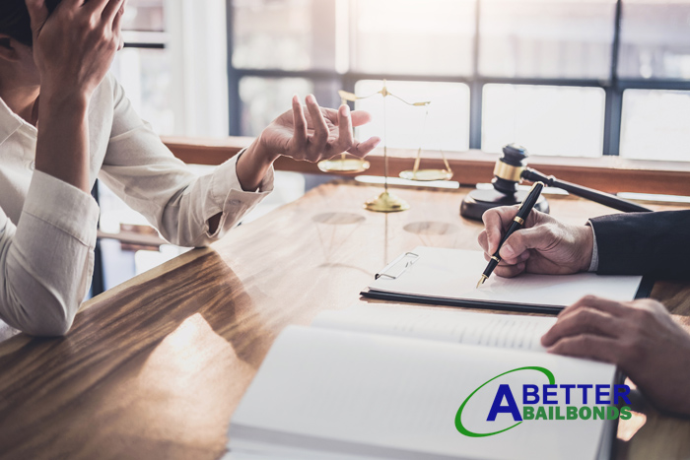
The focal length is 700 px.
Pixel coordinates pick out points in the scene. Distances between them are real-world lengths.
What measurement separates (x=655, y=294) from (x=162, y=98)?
15.8 ft

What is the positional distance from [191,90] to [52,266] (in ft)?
14.3

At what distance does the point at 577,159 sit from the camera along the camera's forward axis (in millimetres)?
1712

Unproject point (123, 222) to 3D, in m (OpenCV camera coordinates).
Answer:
(-1.30, -0.05, 4.08)

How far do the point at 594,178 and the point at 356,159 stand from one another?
571mm

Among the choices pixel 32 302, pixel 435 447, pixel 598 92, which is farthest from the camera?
pixel 598 92

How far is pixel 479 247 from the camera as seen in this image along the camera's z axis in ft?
3.98

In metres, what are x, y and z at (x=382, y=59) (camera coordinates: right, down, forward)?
(0.27, -1.20, 4.88)

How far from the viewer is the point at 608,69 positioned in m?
4.48

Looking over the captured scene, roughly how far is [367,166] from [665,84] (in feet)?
11.5

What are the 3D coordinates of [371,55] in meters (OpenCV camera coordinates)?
(0.18, -1.23, 4.90)

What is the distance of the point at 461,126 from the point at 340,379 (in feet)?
14.3

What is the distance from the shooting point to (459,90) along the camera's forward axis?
4797 millimetres

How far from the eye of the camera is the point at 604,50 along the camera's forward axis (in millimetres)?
4465

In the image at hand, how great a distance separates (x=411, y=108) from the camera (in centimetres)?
447

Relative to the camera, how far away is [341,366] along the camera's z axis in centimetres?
64

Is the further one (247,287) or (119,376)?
(247,287)

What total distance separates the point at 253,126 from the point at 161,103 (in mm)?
733

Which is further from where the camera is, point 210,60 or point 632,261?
point 210,60

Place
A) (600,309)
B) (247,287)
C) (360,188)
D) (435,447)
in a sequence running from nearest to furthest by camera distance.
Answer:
(435,447)
(600,309)
(247,287)
(360,188)

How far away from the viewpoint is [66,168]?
92cm

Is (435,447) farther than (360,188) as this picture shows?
No

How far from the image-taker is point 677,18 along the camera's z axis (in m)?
4.32
